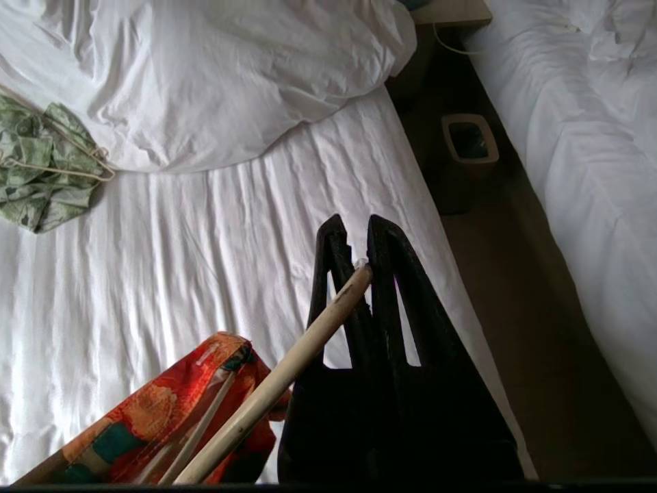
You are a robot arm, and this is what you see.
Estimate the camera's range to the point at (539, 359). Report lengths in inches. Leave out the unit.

56.0

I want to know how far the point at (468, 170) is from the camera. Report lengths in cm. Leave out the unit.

141.9

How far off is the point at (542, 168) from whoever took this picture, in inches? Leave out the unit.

50.8

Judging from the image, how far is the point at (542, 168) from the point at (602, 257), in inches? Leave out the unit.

12.8

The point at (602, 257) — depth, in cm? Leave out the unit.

109.6

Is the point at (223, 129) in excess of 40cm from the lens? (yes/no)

yes

